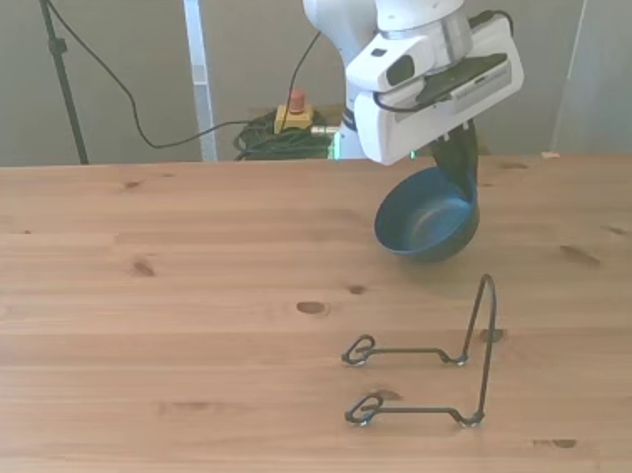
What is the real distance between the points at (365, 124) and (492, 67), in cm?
15.6
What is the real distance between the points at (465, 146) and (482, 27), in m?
0.126
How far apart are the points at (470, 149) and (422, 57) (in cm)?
14.4
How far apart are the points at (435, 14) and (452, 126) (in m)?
0.130
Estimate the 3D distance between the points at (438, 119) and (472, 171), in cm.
8.8
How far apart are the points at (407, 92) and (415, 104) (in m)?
0.028
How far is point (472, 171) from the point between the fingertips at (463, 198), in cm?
3.8
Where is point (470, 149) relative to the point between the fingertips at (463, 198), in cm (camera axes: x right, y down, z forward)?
-0.2, -5.3, -3.4
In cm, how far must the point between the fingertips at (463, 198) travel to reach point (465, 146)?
6.9
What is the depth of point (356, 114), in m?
0.671
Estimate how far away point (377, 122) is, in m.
0.649
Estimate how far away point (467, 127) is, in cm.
71.1
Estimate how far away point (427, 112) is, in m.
0.675
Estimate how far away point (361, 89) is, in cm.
65.0
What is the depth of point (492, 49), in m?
0.681
